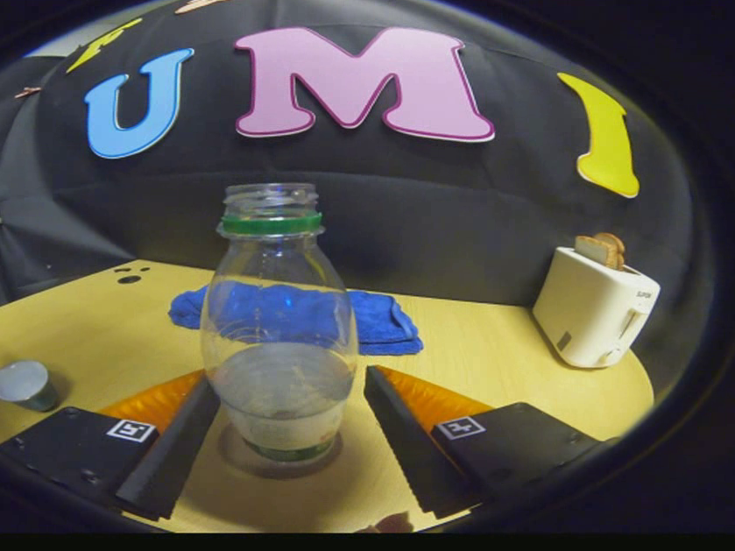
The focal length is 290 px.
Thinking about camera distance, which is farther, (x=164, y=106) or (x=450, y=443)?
(x=164, y=106)

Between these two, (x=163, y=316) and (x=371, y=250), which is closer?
(x=163, y=316)

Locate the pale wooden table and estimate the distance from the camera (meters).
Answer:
(501, 357), 0.354 meters

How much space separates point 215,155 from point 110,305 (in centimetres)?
35.9

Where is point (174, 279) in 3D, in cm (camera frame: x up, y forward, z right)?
(-0.5, 48.4, -38.1)

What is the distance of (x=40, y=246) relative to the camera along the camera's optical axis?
405 mm

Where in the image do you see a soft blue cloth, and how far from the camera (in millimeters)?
(378, 318), 393 millimeters

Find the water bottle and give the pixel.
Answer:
(279, 322)

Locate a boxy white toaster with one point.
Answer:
(593, 305)

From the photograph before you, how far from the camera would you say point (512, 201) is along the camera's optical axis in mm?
450

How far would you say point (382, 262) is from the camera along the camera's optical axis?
51.7cm

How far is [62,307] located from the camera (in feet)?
0.967

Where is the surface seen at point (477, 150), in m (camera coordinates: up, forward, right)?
(0.229, 0.413, 0.197)

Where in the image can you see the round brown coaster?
(278, 465)

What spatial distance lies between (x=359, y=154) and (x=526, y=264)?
37.4cm

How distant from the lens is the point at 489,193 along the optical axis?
1.470ft

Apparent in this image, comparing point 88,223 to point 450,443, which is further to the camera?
point 88,223

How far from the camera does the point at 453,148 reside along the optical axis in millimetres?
414

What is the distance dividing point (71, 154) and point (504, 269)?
1.016m

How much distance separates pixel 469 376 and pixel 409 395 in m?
0.235

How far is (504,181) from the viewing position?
435mm

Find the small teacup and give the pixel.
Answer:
(24, 384)

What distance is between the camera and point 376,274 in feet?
1.739
